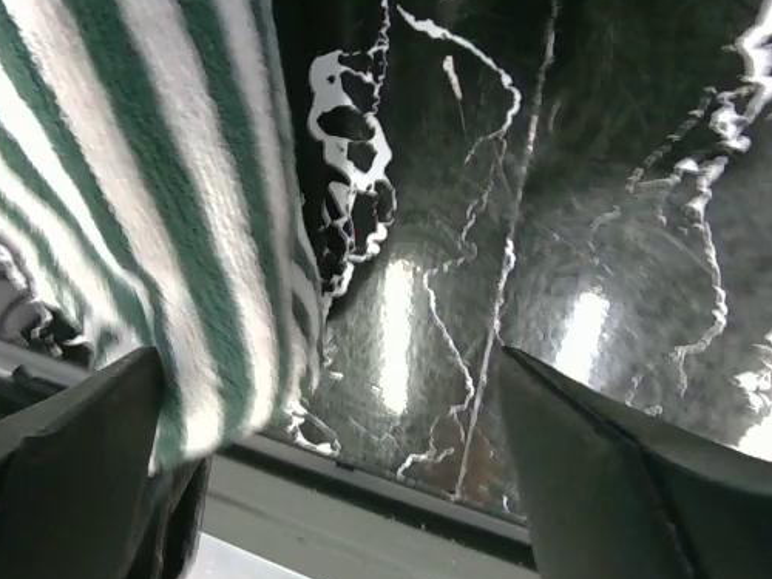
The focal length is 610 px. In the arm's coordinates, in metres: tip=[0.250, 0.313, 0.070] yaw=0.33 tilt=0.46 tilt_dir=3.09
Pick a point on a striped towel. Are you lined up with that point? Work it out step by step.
Striped towel: pixel (76, 57)
Where the gripper would land: (410, 231)
Error right in the image ≈ -0.044 m
Error up in the image ≈ 0.073 m
Image right, in the arm's axes = (cos(yaw), sin(yaw)) = (cos(0.33), sin(0.33)) = (0.946, 0.324)
Image up, in the arm's axes = (-sin(yaw), cos(yaw)) = (-0.324, 0.946)
Move = error right × image right + error up × image up = -0.044 × (0.946, 0.324) + 0.073 × (-0.324, 0.946) = (-0.065, 0.055) m
Goal = tip + move = (0.250, 0.313) + (-0.065, 0.055) = (0.185, 0.368) m
Distance to move = √((-0.065)² + 0.055²) = 0.085 m
Lined up (within 0.02 m)? 0.085 ≥ 0.02, so no
